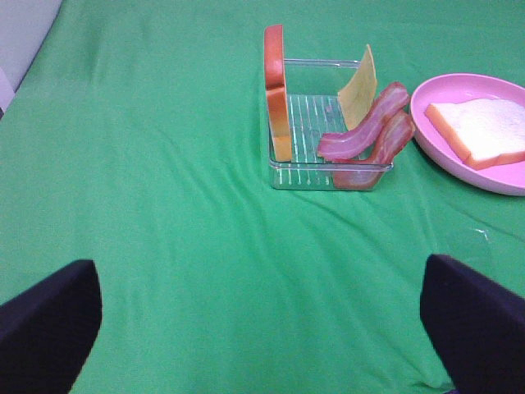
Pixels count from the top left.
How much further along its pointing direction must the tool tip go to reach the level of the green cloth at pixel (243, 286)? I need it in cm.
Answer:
about 22.1 cm
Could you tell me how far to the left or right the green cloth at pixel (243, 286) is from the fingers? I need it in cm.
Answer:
left 1.4 cm
